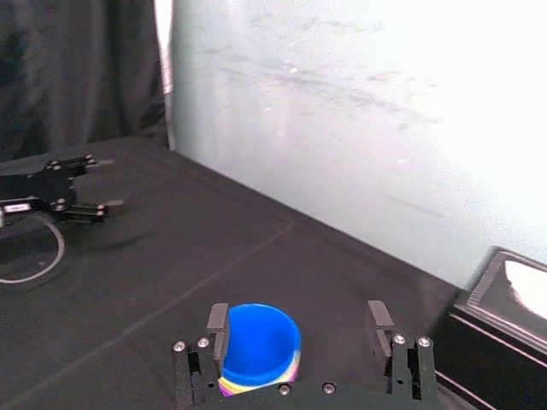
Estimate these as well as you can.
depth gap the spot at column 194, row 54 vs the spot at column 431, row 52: 48 cm
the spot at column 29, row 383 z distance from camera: 31 cm
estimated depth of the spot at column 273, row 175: 101 cm
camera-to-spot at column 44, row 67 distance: 75 cm
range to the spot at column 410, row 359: 15 cm
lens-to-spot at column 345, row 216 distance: 87 cm
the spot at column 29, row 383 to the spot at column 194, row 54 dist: 102 cm
